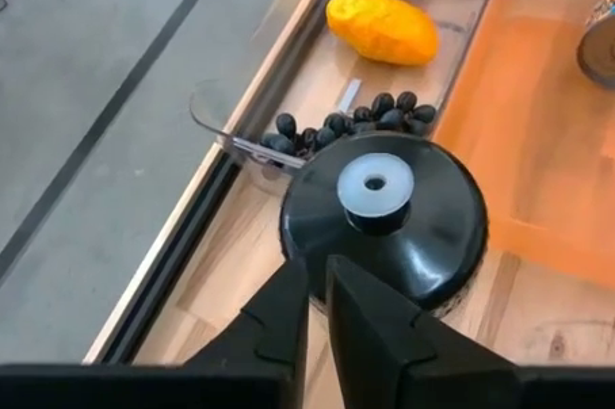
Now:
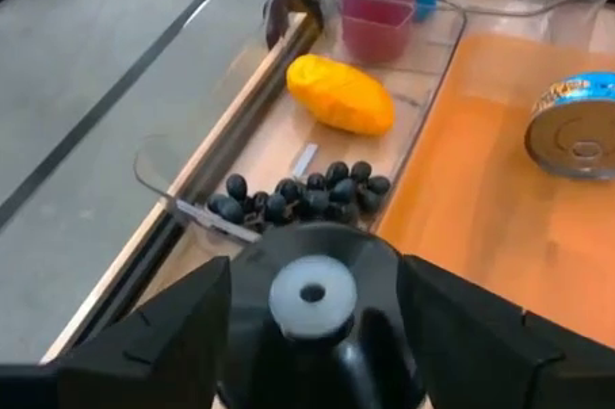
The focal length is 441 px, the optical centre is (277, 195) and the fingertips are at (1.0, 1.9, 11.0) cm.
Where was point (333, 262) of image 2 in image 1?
[393, 157]
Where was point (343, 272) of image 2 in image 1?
[401, 165]
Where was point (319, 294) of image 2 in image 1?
[380, 184]
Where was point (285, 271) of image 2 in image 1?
[350, 166]
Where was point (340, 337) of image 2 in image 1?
[399, 223]
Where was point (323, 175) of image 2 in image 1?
[368, 108]
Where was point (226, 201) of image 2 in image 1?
[278, 138]
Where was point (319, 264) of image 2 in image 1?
[380, 159]
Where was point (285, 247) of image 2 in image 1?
[346, 154]
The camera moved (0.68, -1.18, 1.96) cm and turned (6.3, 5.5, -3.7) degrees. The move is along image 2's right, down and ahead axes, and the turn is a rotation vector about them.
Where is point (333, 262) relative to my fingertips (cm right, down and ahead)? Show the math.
Same point in image 1: (393, 157)
Lens distortion: small
Without the rotation = (393, 157) rotated by (-6.3, -5.5, 3.7) degrees = (349, 212)
Shift in y = 212 - 262 = -50 px
Pixels from centre = 212 - 195 = 17 px
Depth = (focal length * move down - pixels from centre * move ahead) / shift = (441 * (-1.18) - 17 * 1.96) / (-50) = (-520.38 - 33.32) / (-50) = -553.7 / (-50) = 11.1 cm
Right of the camera = (x - centre x) * depth / focal length = (333 - 277) * 11.1 / 441 = 1.4 cm
Down from the camera = (y - centre y) * depth / focal length = (262 - 195) * 11.1 / 441 = 1.7 cm
Offset = (right, down, depth) - fingertips = (1.4, 1.7, 11.1) - (1.0, 1.9, 11.0) = (0.4, -0.2, 0.1) cm
Between the fingers? yes
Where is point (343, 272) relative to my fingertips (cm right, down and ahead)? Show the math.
Same point in image 1: (401, 165)
Lens distortion: small
Without the rotation = (401, 165) rotated by (-6.3, -5.5, 3.7) degrees = (356, 220)
Shift in y = 220 - 272 = -52 px
Pixels from centre = 220 - 195 = 25 px
Depth = (focal length * move down - pixels from centre * move ahead) / shift = (441 * (-1.18) - 25 * 1.96) / (-52) = (-520.38 - 49) / (-52) = -569.38 / (-52) = 10.9 cm
Right of the camera = (x - centre x) * depth / focal length = (343 - 277) * 10.9 / 441 = 1.6 cm
Down from the camera = (y - centre y) * depth / focal length = (272 - 195) * 10.9 / 441 = 1.9 cm
Offset = (right, down, depth) - fingertips = (1.6, 1.9, 10.9) - (1.0, 1.9, 11.0) = (0.6, 0.0, -0.1) cm
Between the fingers? yes
